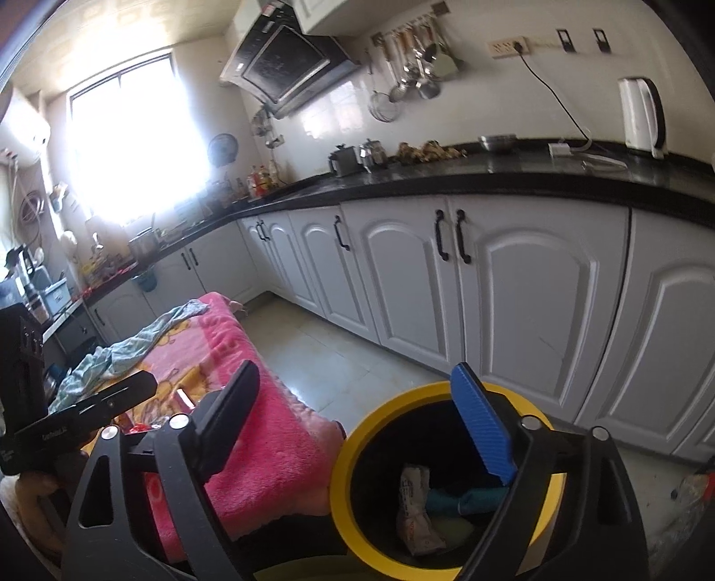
Identify the one closer to the camera: the spot at pixel (448, 139) or the spot at pixel (172, 317). -> the spot at pixel (172, 317)
How far from the camera would you say the crumpled white bag seen at (418, 510) is in millimetres? -> approximately 326 millimetres
Distance from the spot at pixel (340, 148) to the sponge seen at (465, 498) in millimetres? -> approximately 1531 millimetres
How far from the camera would you say the sponge seen at (465, 498) is in millimetres? -> approximately 321 millimetres
Please report the distance between the lens and the spot at pixel (340, 148). [millimetres] -> approximately 1337 millimetres
